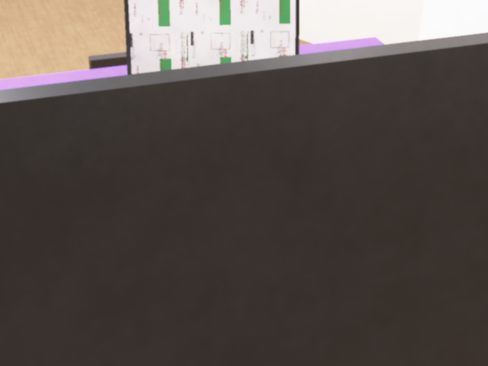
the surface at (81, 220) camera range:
0.61 m
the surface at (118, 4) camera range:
4.61 m
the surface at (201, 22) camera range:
1.71 m
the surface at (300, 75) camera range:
0.62 m
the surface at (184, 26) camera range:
1.71 m
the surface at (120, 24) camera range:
4.38 m
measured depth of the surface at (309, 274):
0.72 m
